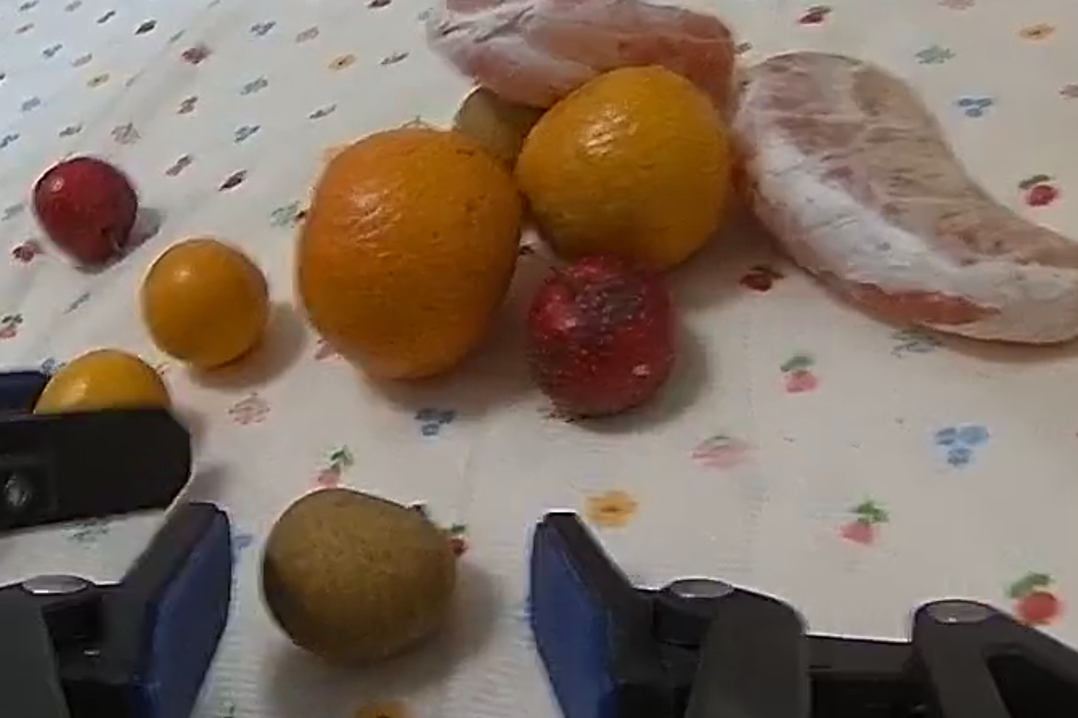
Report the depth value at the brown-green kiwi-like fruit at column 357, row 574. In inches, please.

6.2

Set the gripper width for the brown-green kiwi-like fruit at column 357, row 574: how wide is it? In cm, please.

2.8

